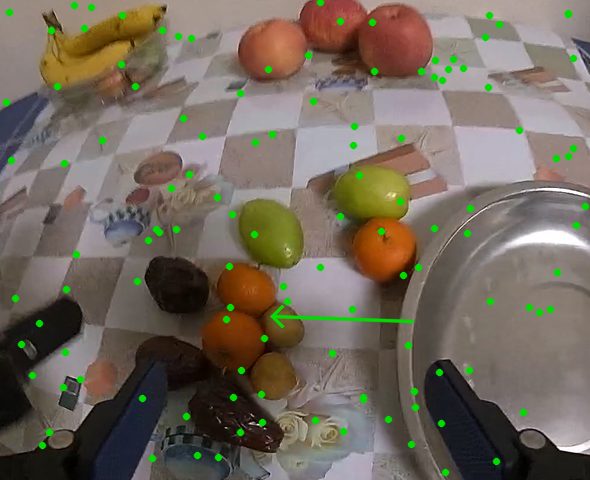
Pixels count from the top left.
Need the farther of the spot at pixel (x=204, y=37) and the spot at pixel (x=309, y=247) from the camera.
spot at pixel (x=204, y=37)
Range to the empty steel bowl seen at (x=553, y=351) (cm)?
18.6
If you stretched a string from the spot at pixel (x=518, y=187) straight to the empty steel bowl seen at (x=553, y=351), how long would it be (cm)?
11.1
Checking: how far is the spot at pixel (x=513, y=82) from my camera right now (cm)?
32.7
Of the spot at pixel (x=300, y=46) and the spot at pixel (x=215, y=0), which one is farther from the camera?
spot at pixel (x=215, y=0)
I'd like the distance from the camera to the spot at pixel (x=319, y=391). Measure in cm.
20.5
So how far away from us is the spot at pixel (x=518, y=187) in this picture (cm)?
21.6
